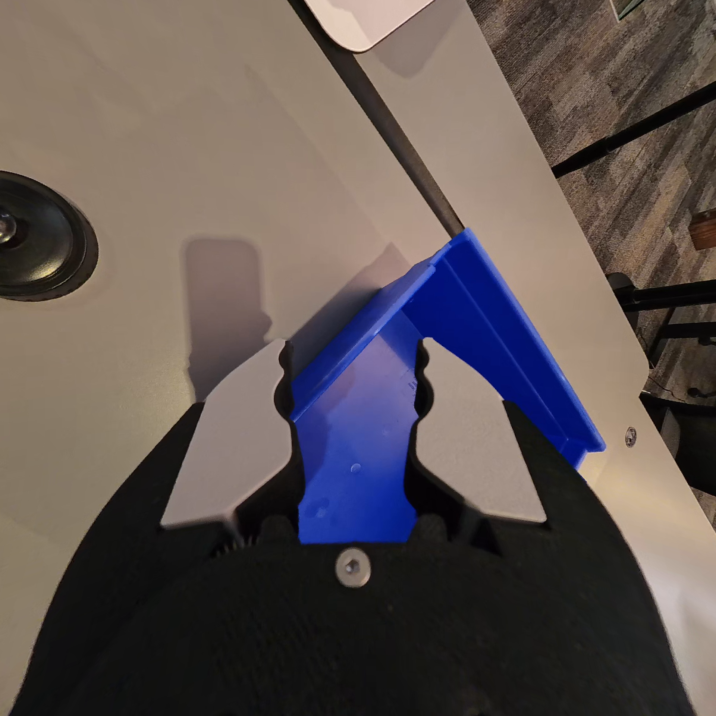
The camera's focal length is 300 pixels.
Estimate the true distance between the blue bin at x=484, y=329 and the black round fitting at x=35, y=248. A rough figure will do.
Approximately 28cm

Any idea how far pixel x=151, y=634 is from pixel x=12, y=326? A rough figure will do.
Approximately 22cm

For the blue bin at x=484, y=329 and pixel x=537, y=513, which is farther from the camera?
The blue bin at x=484, y=329

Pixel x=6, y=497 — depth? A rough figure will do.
Approximately 17cm

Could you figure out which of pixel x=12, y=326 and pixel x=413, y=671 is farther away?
Pixel x=12, y=326

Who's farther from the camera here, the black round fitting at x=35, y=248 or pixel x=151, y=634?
The black round fitting at x=35, y=248

